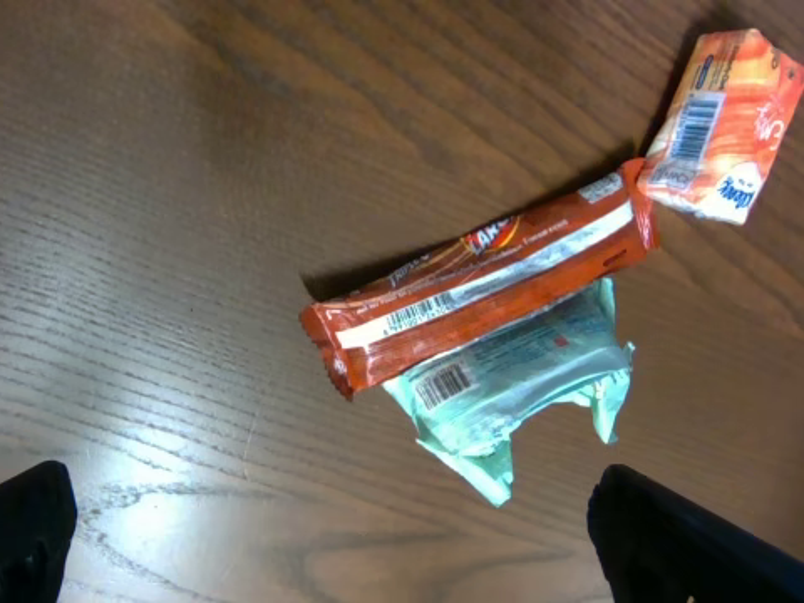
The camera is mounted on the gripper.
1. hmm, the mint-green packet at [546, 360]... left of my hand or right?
right
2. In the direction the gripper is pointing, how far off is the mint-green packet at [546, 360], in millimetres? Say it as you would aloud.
one hundred thirty-nine millimetres
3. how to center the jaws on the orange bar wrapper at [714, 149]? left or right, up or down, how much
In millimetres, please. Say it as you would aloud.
right one hundred sixty-six millimetres, up twenty-nine millimetres
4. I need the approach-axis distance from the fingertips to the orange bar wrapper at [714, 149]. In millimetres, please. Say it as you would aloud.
one hundred sixty-six millimetres
